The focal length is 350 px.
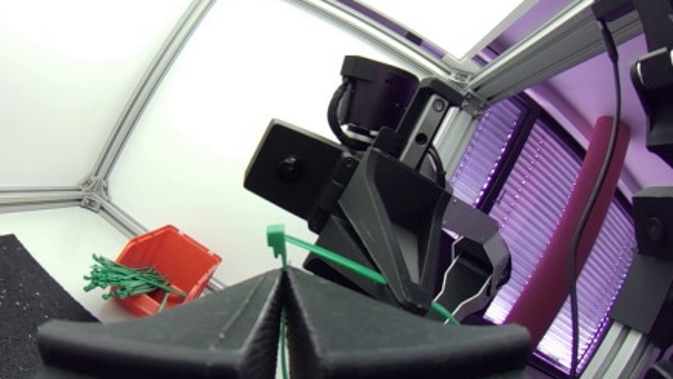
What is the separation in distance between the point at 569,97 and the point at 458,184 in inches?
45.54

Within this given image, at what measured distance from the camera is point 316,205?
19.8 cm

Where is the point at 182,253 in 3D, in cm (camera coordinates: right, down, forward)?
(-32.4, 13.9, 68.5)

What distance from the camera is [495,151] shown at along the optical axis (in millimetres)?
2556

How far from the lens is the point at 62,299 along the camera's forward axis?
0.393 m

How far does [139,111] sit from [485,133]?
8.049 ft

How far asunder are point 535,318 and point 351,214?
8.095 ft

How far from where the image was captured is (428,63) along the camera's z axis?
80.6cm

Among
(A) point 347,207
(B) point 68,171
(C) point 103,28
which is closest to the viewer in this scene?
(A) point 347,207

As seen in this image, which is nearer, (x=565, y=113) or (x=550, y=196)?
(x=565, y=113)

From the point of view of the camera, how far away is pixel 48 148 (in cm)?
56.2

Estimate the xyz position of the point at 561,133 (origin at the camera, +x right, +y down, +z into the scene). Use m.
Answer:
(1.940, -0.454, 2.515)

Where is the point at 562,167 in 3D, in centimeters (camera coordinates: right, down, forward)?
(200.4, -17.9, 260.5)

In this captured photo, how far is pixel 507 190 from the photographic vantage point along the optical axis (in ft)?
8.522

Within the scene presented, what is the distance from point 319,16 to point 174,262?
2.263ft

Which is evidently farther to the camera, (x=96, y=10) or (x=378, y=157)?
(x=96, y=10)

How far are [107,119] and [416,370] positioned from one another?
0.915m

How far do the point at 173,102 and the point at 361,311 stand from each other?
884 mm

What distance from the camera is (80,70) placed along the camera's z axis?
1.790 feet

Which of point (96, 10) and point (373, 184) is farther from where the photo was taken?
point (96, 10)

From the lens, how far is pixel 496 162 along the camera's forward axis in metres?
2.555

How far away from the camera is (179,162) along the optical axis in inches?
31.83

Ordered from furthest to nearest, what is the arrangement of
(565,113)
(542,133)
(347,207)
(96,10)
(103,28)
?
1. (542,133)
2. (565,113)
3. (103,28)
4. (96,10)
5. (347,207)
